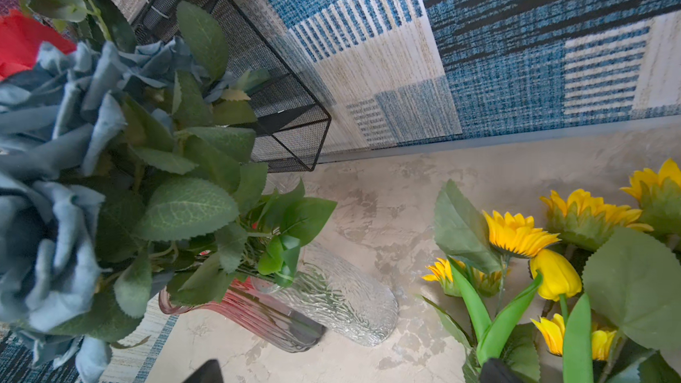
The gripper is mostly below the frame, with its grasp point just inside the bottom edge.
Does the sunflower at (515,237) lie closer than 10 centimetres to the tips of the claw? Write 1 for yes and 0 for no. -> 0
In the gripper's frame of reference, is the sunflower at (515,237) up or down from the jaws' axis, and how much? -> 4.7 centimetres down
